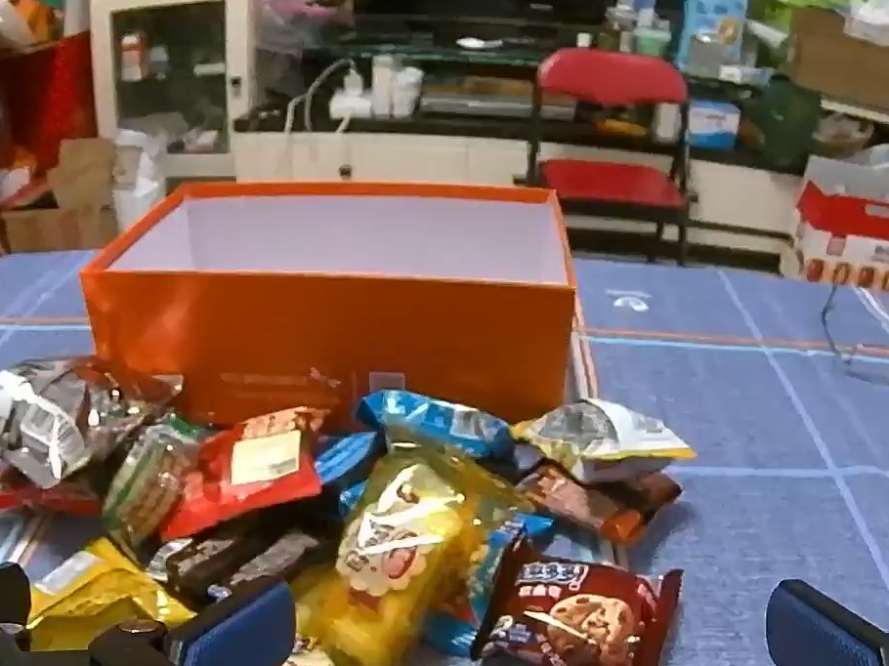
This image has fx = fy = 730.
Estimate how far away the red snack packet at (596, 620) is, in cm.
31.5
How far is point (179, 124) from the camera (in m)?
1.694
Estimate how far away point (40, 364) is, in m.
0.325
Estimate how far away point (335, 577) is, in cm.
28.6
